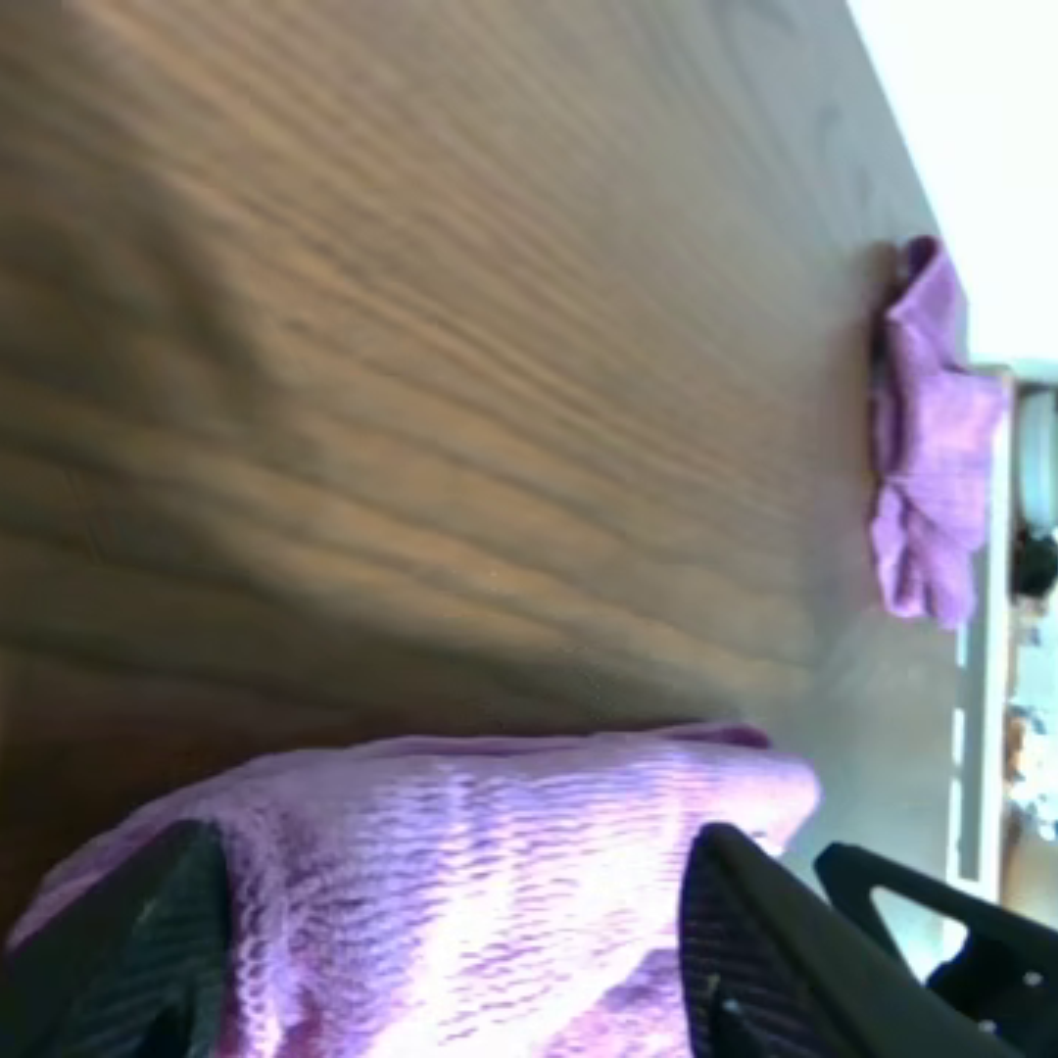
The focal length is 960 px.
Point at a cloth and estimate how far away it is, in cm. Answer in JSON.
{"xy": [938, 409], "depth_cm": 52.4}
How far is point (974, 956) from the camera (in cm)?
31.6
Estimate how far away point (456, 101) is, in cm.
20.0
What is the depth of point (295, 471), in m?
0.163
